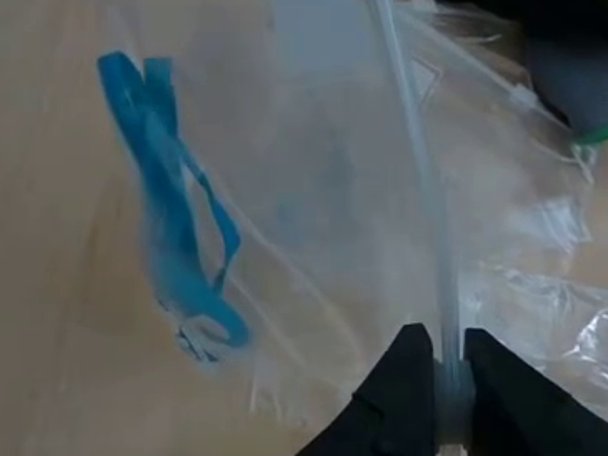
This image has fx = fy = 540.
Camera distance of the spot at (x=510, y=345)?
23.5 cm.

What distance separates the spot at (x=50, y=82) from the spot at (x=9, y=65)?
1.6 cm.

What distance is the spot at (x=387, y=435) from the camera at?
6.0 cm.

Along the viewing direction, how far away is the spot at (x=50, y=82)?
23.9 cm.

